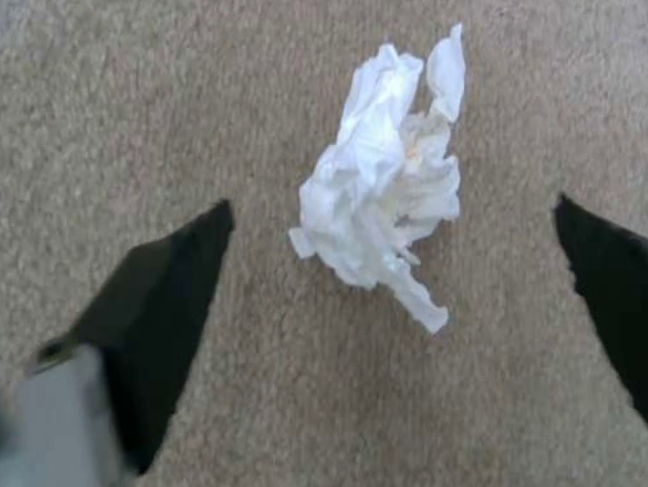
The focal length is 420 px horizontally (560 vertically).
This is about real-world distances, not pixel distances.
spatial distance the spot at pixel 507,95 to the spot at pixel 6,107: 21.0 cm
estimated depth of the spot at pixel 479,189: 17.8 cm
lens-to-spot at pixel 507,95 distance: 19.0 cm
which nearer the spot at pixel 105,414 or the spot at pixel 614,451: the spot at pixel 105,414
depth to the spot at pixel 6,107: 17.1 cm
